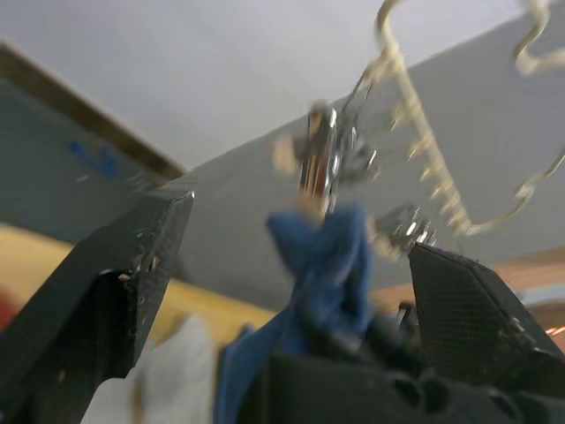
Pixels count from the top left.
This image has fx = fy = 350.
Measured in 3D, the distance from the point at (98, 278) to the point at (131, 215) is 2 centimetres.
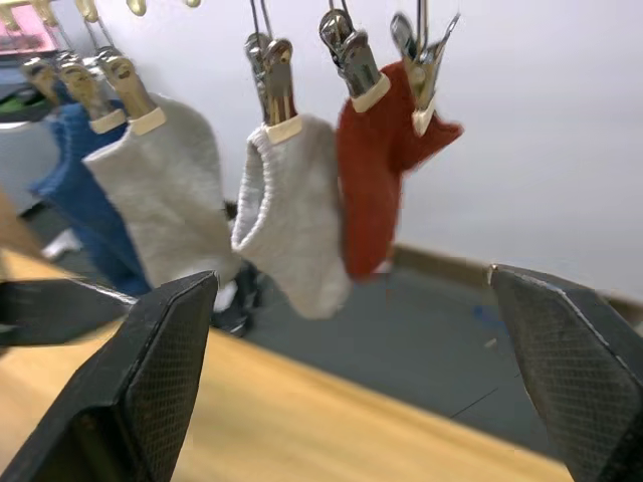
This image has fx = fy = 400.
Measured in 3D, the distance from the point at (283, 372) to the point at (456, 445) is 14 centimetres.
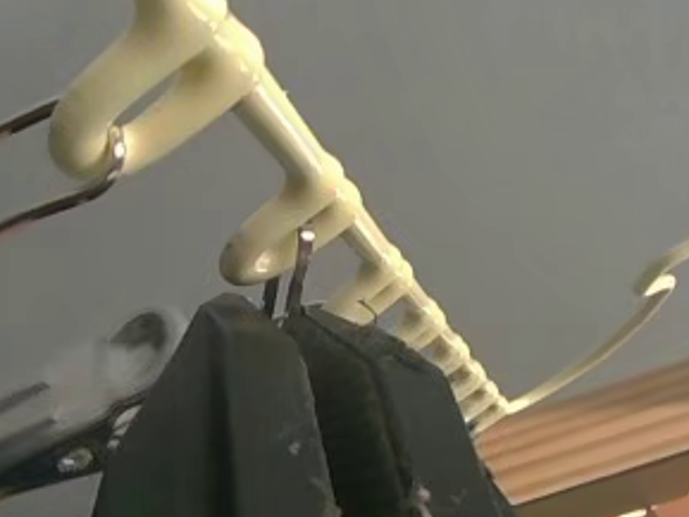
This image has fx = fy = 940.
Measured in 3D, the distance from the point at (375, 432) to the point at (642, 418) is 55 centimetres.
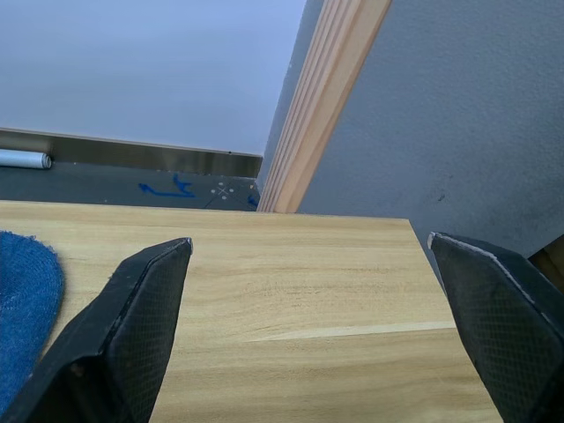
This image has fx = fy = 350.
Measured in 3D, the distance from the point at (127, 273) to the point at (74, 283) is 15 centimetres.
